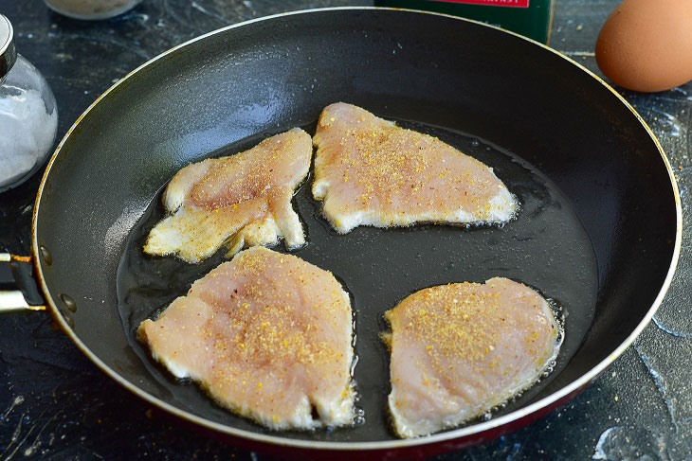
Operator: What is the distance between the pan rim at [401, 442] and the point at [450, 129], measured point to point? Give it in inches. Number only.
Robot: 10.5
Operator: What's the camera's distance to the point at [59, 62]? Give it in inches. Number only.
Robot: 28.2
Operator: Work out how far the raw chicken fillet at [263, 340] is from the point at [519, 324]. Give it in inches. Number only.
Robot: 5.0
Operator: Could you estimate how far the pan rim at [401, 442] is from the camera? Give it in inches. Number only.
Robot: 16.9
Operator: So how far is the point at [59, 62] from the point at [107, 170]? Give it in inches. Number only.
Robot: 6.3
Operator: checking depth order, the point at [450, 129] or the raw chicken fillet at [263, 340] nearer the camera?
Robot: raw chicken fillet at [263, 340]
Operator: The point at [519, 324] closer than the point at [107, 170]?
Robot: yes
